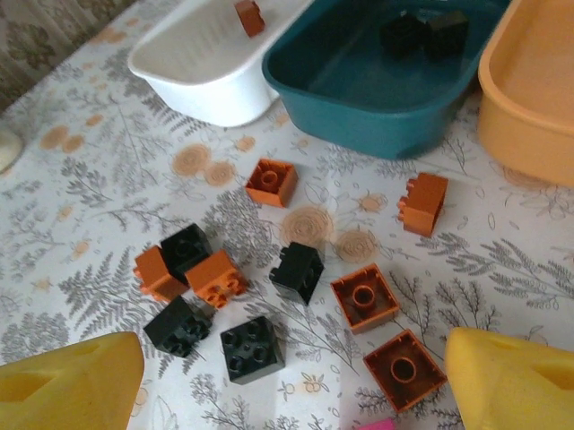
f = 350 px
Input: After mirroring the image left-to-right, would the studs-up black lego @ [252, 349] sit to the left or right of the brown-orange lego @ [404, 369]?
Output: right
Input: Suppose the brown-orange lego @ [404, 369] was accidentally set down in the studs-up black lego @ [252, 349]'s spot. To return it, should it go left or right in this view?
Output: right
